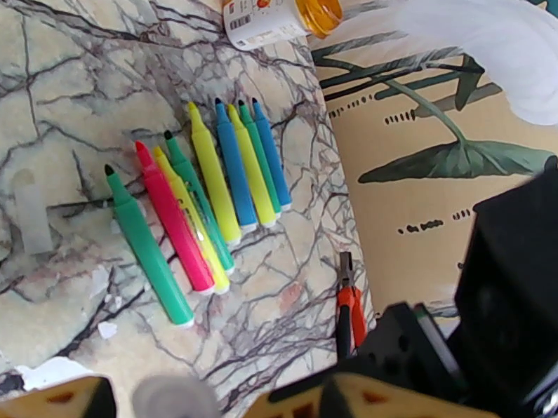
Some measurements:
<question>Suppose this picture is shown in a mirrored, selfie-style preview. Does the blue pen at (262, 123) appear on the right or left side of the pink pen at (174, 220)?
(A) right
(B) left</question>
<answer>(B)</answer>
<question>A scan reads the image's pixels row by row starting from the bottom. Which does it reach first, the pink pen at (174, 220) or the blue pen at (262, 123)?
(A) the pink pen
(B) the blue pen</question>
<answer>(A)</answer>
<question>Would a depth camera at this viewpoint give the blue pen at (262, 123) a greater depth reading than the pink pen at (174, 220)?
(A) yes
(B) no</question>
<answer>(A)</answer>
<question>Is pulling the pink pen at (174, 220) to the left in the photo a way to move it away from the blue pen at (262, 123)?
(A) no
(B) yes</question>
<answer>(B)</answer>
<question>Dragging both straight at the camera, does the pink pen at (174, 220) reach it after the blue pen at (262, 123)?
(A) no
(B) yes</question>
<answer>(A)</answer>
